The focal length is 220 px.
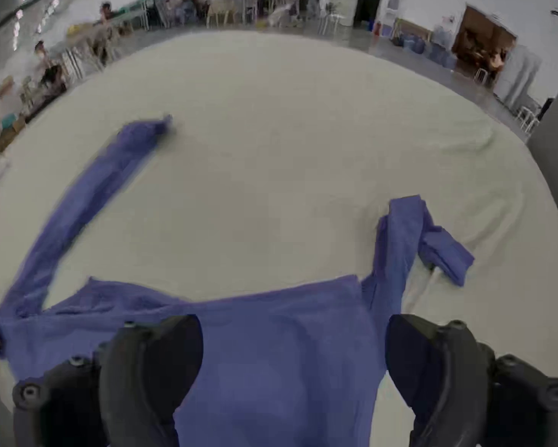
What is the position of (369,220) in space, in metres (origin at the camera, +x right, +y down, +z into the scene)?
(0.097, -0.003, 0.220)

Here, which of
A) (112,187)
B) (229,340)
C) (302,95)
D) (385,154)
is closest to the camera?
(229,340)

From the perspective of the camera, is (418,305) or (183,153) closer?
(418,305)

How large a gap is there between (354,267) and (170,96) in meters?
0.415

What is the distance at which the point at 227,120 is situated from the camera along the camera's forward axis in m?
0.291

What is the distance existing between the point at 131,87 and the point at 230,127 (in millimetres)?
335

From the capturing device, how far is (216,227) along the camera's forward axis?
8.05 inches

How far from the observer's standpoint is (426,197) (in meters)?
0.244

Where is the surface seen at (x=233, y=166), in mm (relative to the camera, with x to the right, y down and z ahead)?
(-54, -66, 245)

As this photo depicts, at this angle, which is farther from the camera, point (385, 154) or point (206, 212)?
point (385, 154)

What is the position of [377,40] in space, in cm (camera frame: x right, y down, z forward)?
(197.7, -381.5, 311.1)

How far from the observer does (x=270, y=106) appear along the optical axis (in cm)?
31.8

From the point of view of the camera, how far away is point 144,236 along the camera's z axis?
0.193m

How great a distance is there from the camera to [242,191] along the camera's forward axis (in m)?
0.227

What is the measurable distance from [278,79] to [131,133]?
297 millimetres

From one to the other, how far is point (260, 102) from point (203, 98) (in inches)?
4.07

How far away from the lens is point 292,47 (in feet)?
1.710

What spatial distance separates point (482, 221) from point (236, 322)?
1.187ft

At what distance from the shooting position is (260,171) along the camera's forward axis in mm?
243

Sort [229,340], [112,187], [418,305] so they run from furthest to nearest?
[112,187], [418,305], [229,340]

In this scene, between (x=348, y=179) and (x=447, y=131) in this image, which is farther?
(x=447, y=131)

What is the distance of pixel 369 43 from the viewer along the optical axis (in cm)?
278.8

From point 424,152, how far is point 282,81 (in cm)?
30.2
